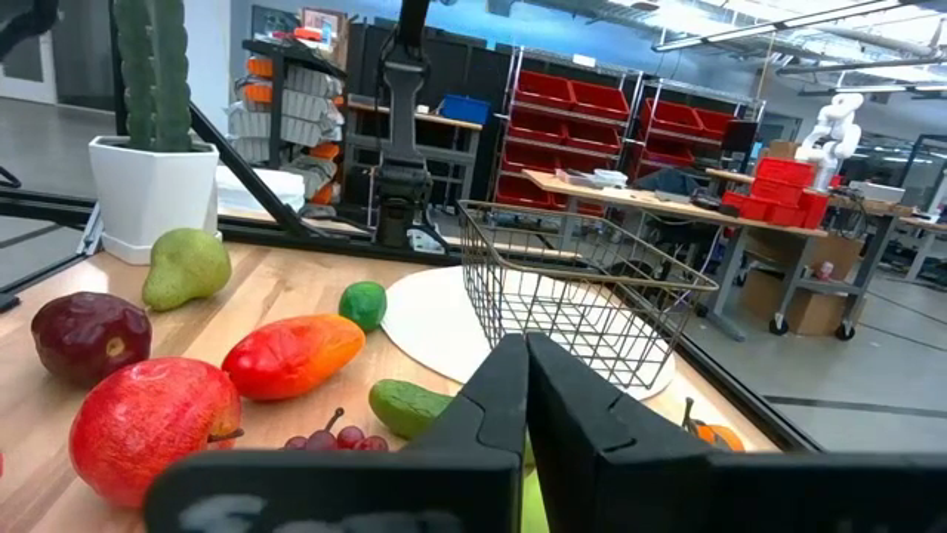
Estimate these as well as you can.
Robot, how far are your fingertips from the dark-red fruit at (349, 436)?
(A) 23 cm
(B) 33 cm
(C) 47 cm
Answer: A
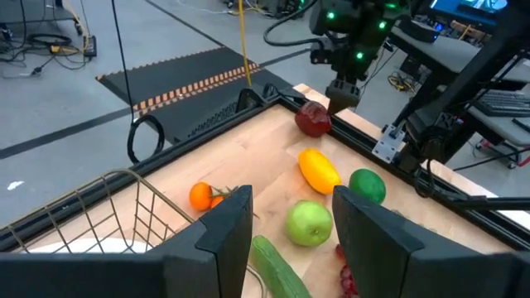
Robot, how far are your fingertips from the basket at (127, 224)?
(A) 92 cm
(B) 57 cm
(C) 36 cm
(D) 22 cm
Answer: C
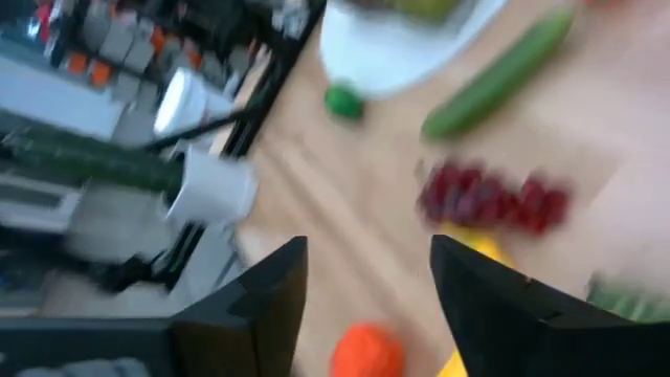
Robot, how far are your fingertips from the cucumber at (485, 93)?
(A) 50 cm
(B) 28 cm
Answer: B
